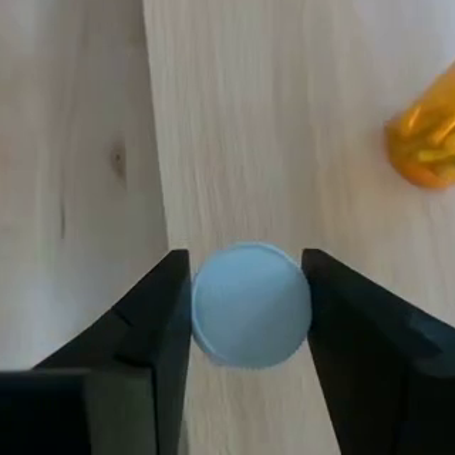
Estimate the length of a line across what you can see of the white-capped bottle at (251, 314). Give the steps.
True size ≈ 2.6 cm
Edge pixels: (251, 242), (251, 368)
Size in the image = 368 - 242 = 126 px
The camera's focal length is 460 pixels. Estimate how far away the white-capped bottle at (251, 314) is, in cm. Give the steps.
Depth = focal length * true size / size in the image = 460 * 2.6 / 126 = 9.5 cm
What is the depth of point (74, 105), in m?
0.242
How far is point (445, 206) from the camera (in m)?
0.199
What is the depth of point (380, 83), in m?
0.211
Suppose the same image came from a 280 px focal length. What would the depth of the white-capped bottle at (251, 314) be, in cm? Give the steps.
Depth = focal length * true size / size in the image = 280 * 2.6 / 126 = 5.8 cm
